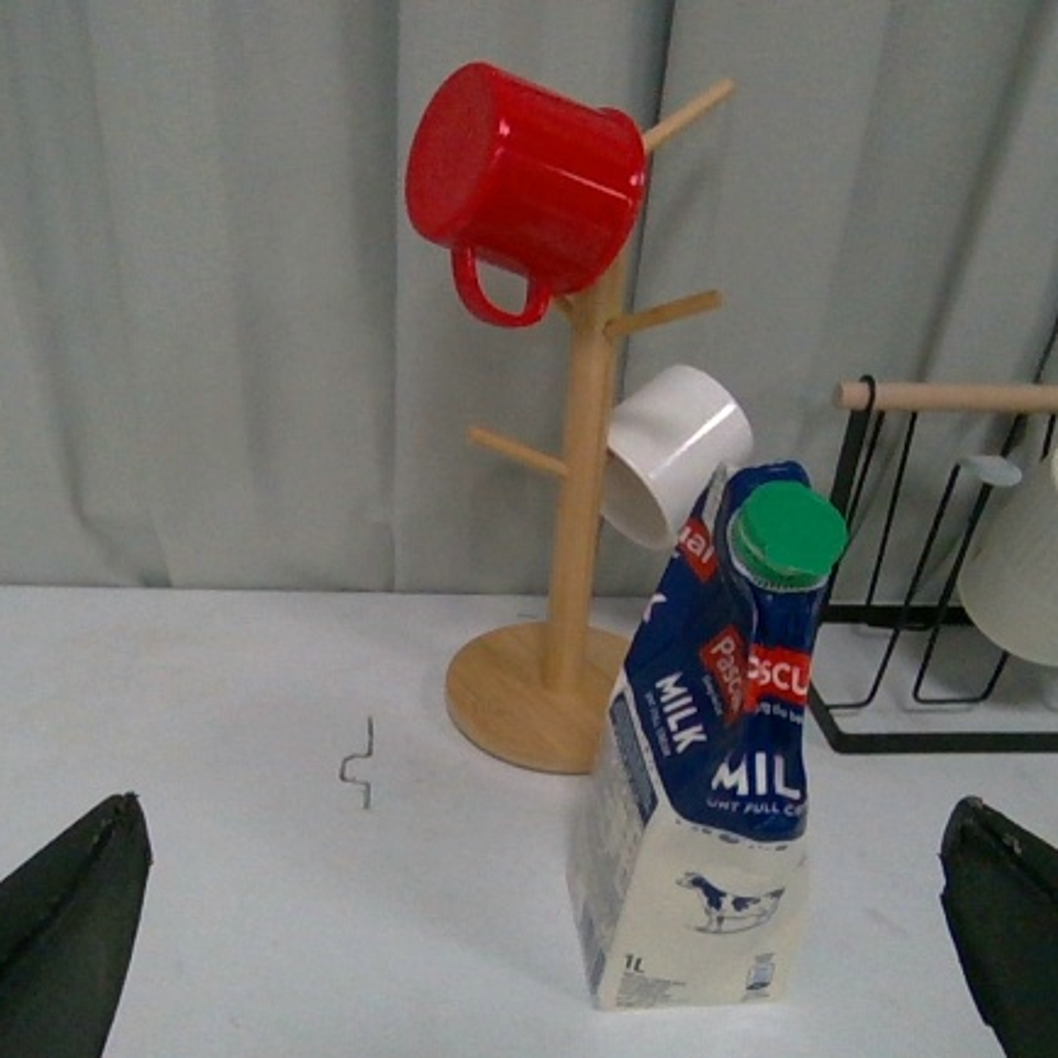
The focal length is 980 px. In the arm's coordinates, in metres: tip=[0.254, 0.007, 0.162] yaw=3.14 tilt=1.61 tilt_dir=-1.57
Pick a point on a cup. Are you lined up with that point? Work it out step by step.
Cup: at (522, 176)
Going straight down, the gripper lands: below the picture
Offset right in the picture ≈ 0.023 m
Offset up in the picture ≈ 0.299 m
Picture right, in the arm's axes = (cos(yaw), sin(yaw)) = (cos(3.14), sin(3.14)) = (-1.000, 0.002)
Picture up, in the arm's axes = (-sin(yaw), cos(yaw)) = (-0.002, -1.000)
Move = offset right · picture right + offset up · picture up = 0.023 · (-1.000, 0.002) + 0.299 · (-0.002, -1.000) = (-0.024, -0.299) m
Target = tip + move = (0.254, 0.007) + (-0.024, -0.299) = (0.230, -0.292) m
Distance to move = √((-0.024)² + (-0.299)²) = 0.300 m
Lined up (within 0.02 m)? 0.300 ≥ 0.02, so no
